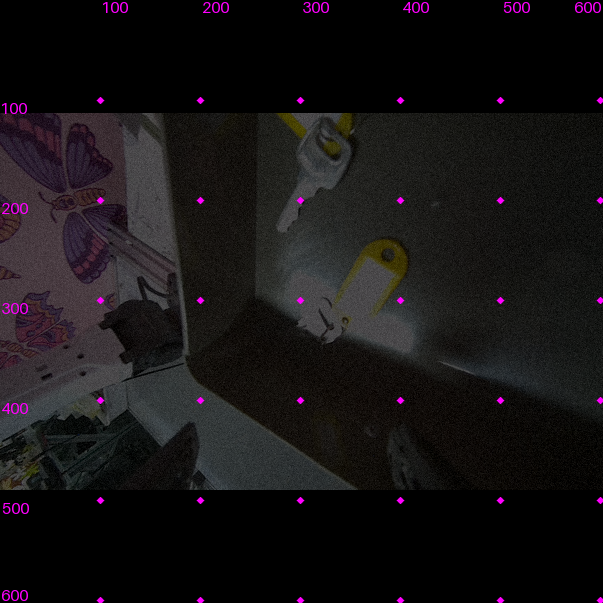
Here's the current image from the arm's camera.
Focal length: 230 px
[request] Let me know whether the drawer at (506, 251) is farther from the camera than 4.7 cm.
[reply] yes
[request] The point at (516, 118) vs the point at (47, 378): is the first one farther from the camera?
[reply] no
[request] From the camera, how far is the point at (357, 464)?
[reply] about 9.9 cm
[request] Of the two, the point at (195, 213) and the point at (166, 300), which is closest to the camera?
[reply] the point at (195, 213)
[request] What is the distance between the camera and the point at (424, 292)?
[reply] about 10.9 cm
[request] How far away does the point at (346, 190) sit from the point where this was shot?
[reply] about 11.1 cm
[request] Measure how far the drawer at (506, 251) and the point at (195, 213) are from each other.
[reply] about 12.8 cm
